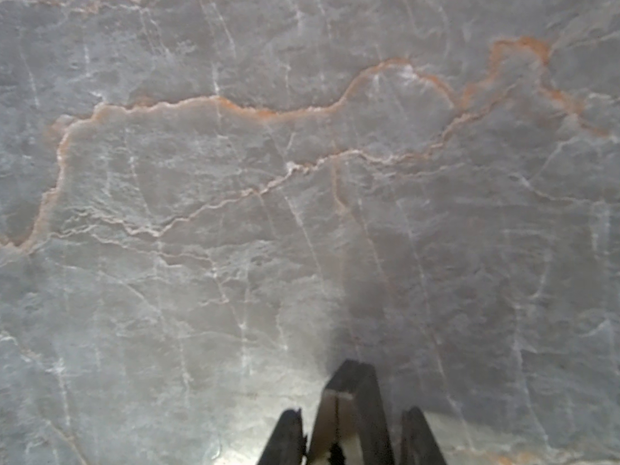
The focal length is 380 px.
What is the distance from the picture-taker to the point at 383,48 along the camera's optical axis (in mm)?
99

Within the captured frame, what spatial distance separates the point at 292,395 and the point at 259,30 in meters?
0.101

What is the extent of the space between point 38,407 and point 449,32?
181 millimetres

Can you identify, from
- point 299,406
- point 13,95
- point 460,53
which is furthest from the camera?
point 13,95

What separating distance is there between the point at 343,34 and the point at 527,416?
0.108 m

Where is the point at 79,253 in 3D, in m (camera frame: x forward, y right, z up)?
(0.137, -0.078, -0.007)

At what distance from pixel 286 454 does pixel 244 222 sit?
0.060m

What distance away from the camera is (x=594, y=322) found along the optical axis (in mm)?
88

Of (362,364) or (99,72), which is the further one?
(99,72)

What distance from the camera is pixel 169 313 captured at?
12.7 centimetres

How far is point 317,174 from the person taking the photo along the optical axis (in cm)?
10.8

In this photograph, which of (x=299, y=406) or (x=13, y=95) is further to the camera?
(x=13, y=95)

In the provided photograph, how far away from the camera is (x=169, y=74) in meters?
0.120

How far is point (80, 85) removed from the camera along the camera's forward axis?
131 mm

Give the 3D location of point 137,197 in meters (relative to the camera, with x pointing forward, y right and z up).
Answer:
(0.127, -0.055, 0.011)

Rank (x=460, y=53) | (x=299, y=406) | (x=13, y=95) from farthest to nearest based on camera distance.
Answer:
(x=13, y=95) → (x=299, y=406) → (x=460, y=53)

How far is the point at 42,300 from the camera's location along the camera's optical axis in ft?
0.472

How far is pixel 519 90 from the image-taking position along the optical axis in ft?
0.293

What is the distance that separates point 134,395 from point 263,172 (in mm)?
84

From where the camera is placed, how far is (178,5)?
0.385 ft

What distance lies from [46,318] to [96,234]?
37 mm

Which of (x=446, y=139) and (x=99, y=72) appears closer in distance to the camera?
(x=446, y=139)

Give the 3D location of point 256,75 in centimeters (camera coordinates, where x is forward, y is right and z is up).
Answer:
(11.1, -1.5, 4.3)
